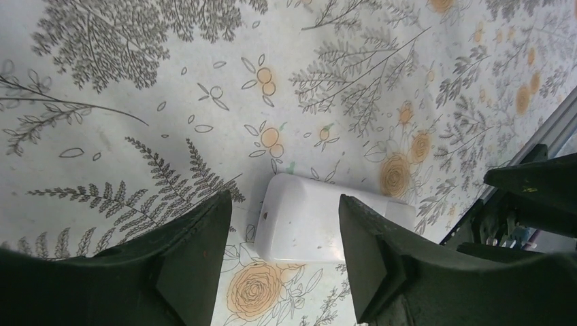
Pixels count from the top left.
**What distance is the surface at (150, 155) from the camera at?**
Roughly 5.7 inches.

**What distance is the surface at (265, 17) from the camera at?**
Roughly 6.6 inches.

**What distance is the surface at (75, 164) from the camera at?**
Roughly 5.1 inches.

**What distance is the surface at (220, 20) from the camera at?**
Roughly 6.1 inches.

